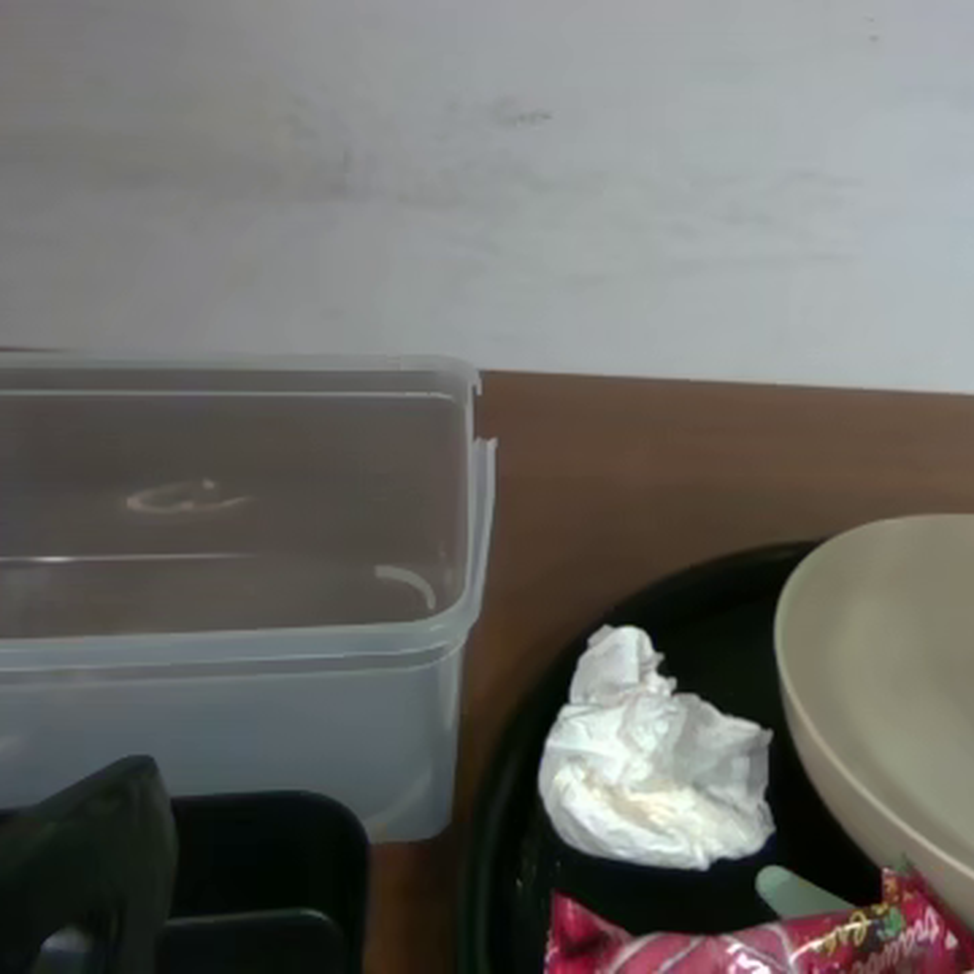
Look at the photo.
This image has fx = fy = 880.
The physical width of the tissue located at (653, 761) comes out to 76 mm.
